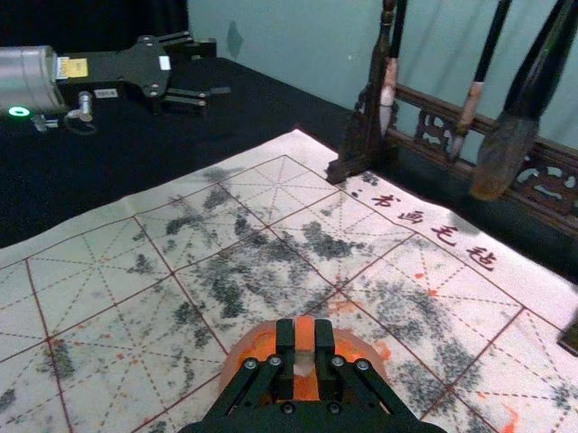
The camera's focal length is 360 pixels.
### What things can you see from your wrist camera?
I can see a gridded calligraphy practice cloth, brushes hanging from a dark carved stand, another robot arm, my own gripper, and an orange round object near its fingertips.

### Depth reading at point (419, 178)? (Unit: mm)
approximately 399 mm

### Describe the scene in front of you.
A white cloth printed with a grid of practice squares lies on a dark surface, marked with grey blotches and a few orange spots. Large brushes hang from a carved stand at the upper right, and another robot arm with a gripper reaches in from the left. My own gripper is at the bottom, in front of a round orange object.

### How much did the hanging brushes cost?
I can't tell from the photo.

